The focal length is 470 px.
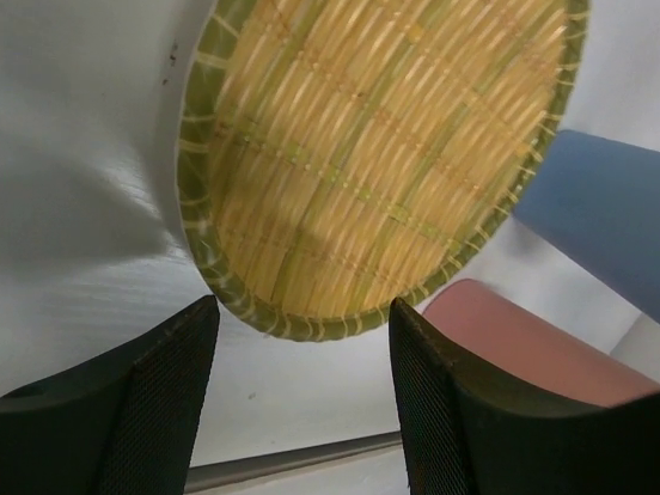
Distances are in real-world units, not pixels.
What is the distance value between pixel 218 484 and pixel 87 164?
7.34 inches

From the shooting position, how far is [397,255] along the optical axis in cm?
20.2

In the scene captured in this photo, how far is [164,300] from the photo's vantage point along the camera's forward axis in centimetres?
16.1

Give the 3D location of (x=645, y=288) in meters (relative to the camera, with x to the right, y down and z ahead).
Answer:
(0.152, 0.020, 0.228)

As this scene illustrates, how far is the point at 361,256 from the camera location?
19.0 centimetres

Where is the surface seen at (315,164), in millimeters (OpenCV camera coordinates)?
(-5, -28, 157)

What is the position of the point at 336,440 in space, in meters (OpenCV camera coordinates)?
(0.004, 0.126, 0.305)

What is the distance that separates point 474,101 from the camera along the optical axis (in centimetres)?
18.0

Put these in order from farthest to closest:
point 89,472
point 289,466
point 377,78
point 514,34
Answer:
point 289,466 > point 514,34 > point 377,78 > point 89,472

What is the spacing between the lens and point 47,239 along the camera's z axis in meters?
0.125

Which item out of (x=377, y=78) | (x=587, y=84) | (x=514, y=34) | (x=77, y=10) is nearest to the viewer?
(x=77, y=10)

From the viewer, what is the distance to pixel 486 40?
6.50 inches

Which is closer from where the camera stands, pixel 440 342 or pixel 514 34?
pixel 440 342

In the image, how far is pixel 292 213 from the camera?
0.533ft

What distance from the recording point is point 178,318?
120 millimetres

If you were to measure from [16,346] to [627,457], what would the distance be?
15.3 centimetres

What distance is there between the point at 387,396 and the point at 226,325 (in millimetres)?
168

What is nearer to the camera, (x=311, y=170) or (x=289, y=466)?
(x=311, y=170)

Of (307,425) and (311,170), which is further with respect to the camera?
(307,425)

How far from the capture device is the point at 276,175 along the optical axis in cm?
15.1

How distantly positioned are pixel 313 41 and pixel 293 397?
0.179m

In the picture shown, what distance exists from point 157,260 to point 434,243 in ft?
0.404

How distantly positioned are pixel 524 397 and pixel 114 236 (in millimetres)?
117
